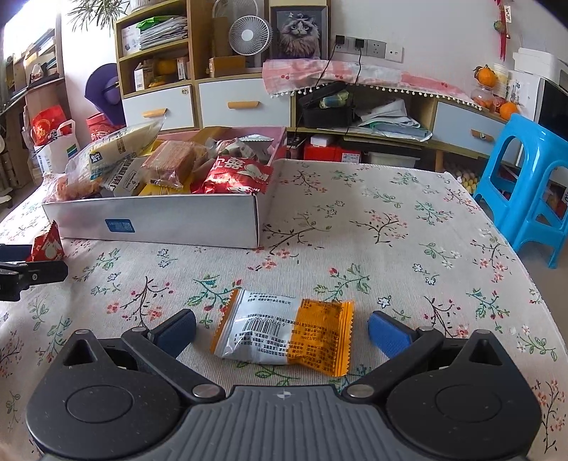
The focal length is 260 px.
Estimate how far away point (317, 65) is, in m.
0.788
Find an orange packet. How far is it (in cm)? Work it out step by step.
Pixel: (284, 332)
Edges: (218, 325), (351, 340)
Apparent span = sqrt((351 - 218)^2 + (340 - 325)^2) = 134 px
Real span: about 7.3 cm
Distance = focal length * real span / apparent span = 260 * 7.3 / 134 = 14.2 cm
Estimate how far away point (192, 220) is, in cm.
18.7
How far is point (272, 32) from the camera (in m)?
0.778
